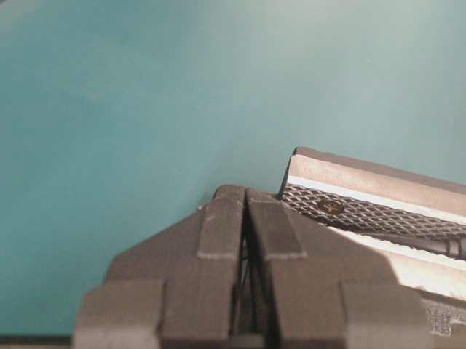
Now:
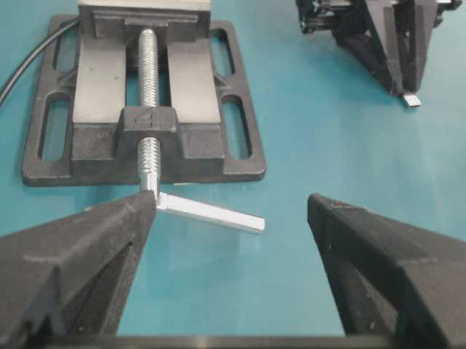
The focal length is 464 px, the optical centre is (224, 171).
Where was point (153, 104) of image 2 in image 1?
out of view
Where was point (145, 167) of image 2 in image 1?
out of view
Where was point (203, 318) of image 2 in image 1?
out of view
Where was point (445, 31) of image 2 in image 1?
out of view
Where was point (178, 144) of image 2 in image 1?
out of view
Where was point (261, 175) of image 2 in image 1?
out of view
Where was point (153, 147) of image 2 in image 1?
out of view
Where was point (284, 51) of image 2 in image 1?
out of view
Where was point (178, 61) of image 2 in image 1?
out of view
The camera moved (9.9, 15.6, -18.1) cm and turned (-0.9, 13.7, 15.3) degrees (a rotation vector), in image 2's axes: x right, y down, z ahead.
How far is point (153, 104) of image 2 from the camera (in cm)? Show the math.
Same point in image 1: out of view, so can't triangulate
Depth by eye ≈ 31.1 cm
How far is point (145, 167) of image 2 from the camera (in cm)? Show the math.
Same point in image 1: out of view, so can't triangulate
Depth by eye ≈ 27.1 cm
